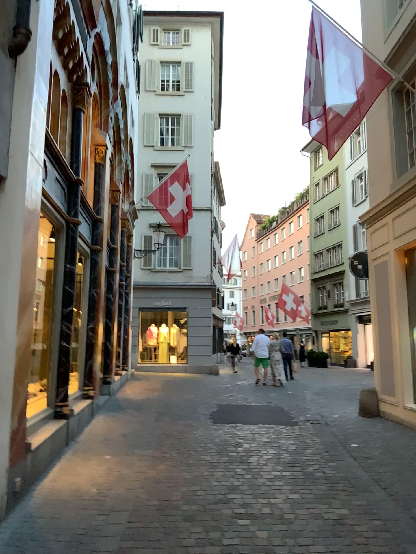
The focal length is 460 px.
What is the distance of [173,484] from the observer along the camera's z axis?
4191 mm

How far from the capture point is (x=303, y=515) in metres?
3.56

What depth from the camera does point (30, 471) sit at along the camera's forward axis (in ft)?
14.3

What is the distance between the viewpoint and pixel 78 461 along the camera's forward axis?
4840 millimetres

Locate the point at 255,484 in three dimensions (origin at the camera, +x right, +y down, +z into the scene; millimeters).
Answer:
(440, 1939, 4180)

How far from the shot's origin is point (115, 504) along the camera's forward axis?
3773 millimetres

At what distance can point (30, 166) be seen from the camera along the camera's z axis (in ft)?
11.9

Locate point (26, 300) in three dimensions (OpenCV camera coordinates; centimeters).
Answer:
(-144, 24, 367)

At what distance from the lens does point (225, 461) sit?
4867 millimetres

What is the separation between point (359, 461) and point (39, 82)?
490 cm

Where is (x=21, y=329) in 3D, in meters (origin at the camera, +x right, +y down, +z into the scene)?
(-1.47, 0.46, 3.64)

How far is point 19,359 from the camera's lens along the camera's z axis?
365 cm

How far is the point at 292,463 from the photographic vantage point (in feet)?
15.8

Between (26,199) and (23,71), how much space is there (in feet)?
3.14
